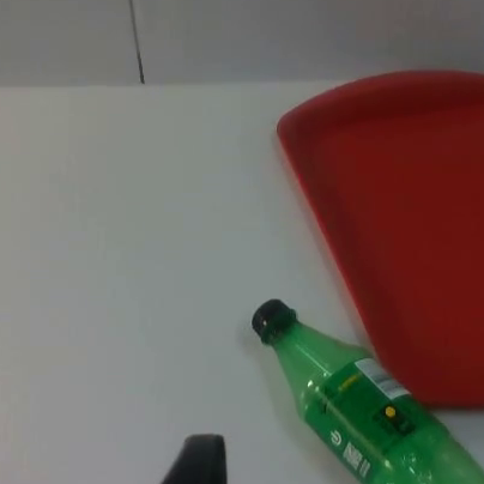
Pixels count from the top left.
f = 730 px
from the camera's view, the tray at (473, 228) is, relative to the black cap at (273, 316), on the right.
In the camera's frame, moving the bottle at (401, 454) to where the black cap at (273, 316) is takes 0.068 metres left, 0.072 metres up and 0.088 metres forward.
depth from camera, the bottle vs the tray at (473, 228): closer
